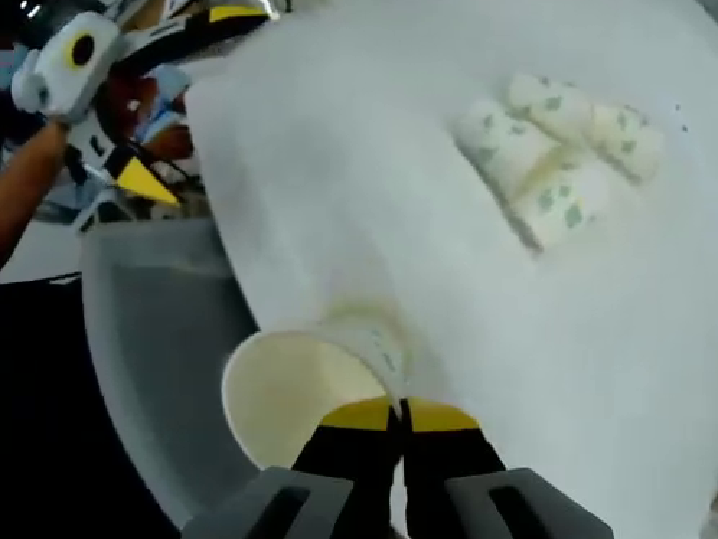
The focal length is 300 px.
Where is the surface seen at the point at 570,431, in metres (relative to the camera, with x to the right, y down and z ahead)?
(0.206, 0.168, 0.221)

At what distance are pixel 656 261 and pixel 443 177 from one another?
0.255 meters

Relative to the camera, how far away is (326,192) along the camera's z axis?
309mm

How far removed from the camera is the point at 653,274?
0.208 m

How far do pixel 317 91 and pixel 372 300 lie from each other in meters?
0.258

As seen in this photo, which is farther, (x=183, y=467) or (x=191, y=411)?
(x=191, y=411)

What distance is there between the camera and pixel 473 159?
27.2 centimetres

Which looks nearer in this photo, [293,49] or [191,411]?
[191,411]

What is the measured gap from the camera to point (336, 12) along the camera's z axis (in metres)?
0.340

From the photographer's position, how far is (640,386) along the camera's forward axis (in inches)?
7.91

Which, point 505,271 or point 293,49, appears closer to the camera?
point 505,271

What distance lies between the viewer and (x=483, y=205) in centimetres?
26.6

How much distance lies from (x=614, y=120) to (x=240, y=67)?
19.72 inches

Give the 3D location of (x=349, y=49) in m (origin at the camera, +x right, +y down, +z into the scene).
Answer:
(-0.021, -0.285, 0.324)

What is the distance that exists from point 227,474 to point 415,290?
29.7 centimetres

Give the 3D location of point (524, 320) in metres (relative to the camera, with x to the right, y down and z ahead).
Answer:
(0.149, 0.048, 0.247)

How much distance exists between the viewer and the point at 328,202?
12.12 inches

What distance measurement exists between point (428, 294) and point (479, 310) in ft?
0.160

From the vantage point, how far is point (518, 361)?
0.805ft

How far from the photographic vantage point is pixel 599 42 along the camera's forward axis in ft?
0.761

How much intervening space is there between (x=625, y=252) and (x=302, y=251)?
33.6 centimetres
